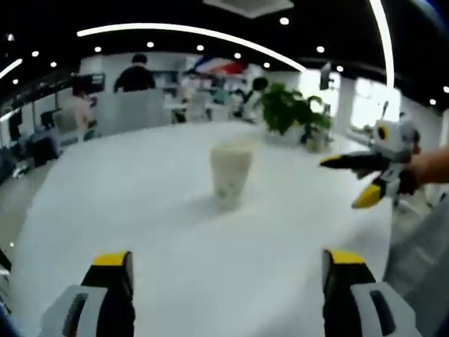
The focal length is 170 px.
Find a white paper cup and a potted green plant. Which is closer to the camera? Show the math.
White paper cup: at (230, 173), depth ≈ 27.7 cm
Potted green plant: at (292, 109), depth ≈ 64.9 cm
Depths: 27.7 < 64.9
Answer: white paper cup
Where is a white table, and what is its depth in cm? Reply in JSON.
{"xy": [190, 247], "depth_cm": 23.1}
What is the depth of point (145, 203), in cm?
31.3
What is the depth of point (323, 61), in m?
3.283
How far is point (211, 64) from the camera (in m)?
4.711
